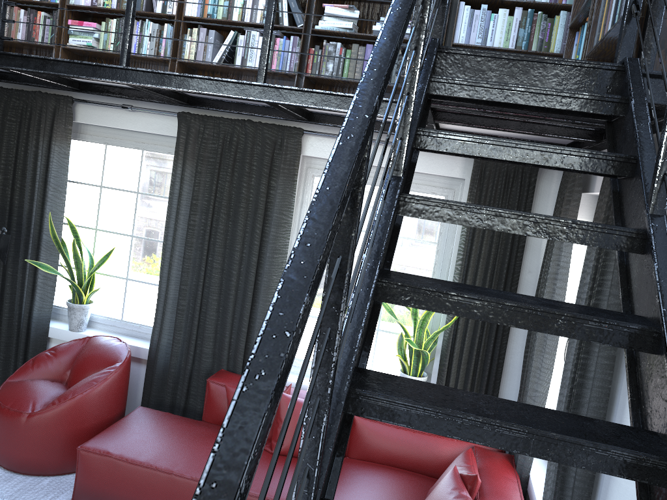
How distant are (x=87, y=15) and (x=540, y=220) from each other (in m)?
4.09

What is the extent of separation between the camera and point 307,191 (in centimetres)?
418

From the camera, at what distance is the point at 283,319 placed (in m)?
0.55

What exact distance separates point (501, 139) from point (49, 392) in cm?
343

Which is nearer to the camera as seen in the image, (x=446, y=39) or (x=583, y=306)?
(x=583, y=306)

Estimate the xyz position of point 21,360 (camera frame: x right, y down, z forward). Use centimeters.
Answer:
(-241, 103, 445)

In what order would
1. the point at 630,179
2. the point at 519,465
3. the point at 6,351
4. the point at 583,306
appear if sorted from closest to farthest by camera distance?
1. the point at 583,306
2. the point at 630,179
3. the point at 519,465
4. the point at 6,351

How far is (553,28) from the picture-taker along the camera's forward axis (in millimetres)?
3431

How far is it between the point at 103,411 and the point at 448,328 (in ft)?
7.51

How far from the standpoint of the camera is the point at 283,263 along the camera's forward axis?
13.3 feet

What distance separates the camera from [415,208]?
1.35 meters

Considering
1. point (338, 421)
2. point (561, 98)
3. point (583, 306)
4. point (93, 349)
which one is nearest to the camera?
point (338, 421)

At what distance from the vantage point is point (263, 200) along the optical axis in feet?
13.1

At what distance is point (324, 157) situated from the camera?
4.03 meters

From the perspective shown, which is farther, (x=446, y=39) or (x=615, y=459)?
(x=446, y=39)

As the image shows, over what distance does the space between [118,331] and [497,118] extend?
3.32 metres

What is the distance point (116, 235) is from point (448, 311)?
390 centimetres

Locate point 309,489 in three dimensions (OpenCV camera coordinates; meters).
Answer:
(-0.04, 0.38, 0.83)

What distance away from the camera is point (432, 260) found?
405cm

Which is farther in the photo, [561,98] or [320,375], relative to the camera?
[561,98]

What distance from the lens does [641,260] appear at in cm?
126

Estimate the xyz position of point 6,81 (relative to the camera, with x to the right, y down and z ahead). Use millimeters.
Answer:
(-2509, -1113, 4425)

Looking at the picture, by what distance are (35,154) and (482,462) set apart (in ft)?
12.4
